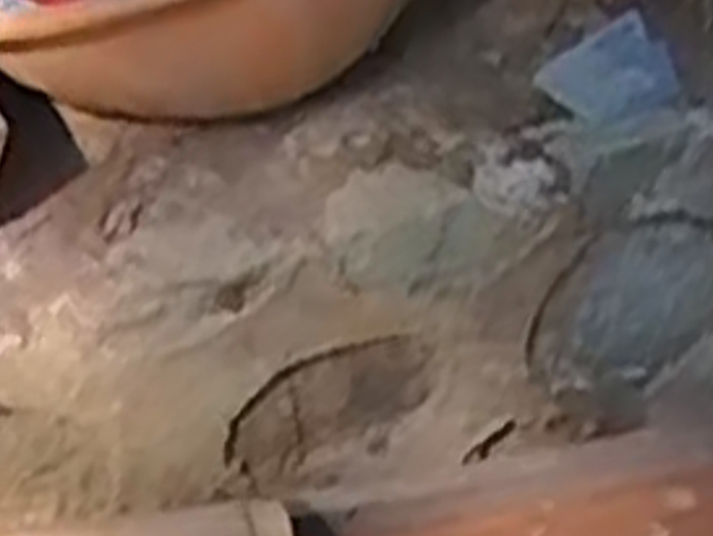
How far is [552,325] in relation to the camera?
1.29m

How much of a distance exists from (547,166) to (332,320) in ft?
0.59

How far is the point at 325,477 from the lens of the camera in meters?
1.29

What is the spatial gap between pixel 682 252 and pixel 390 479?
0.27 m

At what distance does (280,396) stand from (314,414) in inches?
1.48

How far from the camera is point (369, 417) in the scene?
1.28 m

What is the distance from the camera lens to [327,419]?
1262mm

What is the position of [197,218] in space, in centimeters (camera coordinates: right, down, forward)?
(-10.6, -3.3, 114.2)

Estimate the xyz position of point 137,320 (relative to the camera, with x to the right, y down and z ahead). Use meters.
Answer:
(-0.143, 0.034, 1.122)

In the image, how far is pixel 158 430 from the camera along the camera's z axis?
1.19 metres

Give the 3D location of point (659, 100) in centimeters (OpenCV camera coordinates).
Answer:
(21.1, -11.7, 122.1)

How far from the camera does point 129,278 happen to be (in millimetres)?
1115

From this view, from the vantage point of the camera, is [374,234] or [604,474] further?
[604,474]

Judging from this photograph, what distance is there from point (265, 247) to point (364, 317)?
108mm

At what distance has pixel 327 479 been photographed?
4.223ft

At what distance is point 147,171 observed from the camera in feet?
3.77

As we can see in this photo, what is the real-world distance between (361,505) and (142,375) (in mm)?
191

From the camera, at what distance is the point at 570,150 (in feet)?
3.91

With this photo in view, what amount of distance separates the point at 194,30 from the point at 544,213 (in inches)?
10.86

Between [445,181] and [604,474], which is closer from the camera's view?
[445,181]
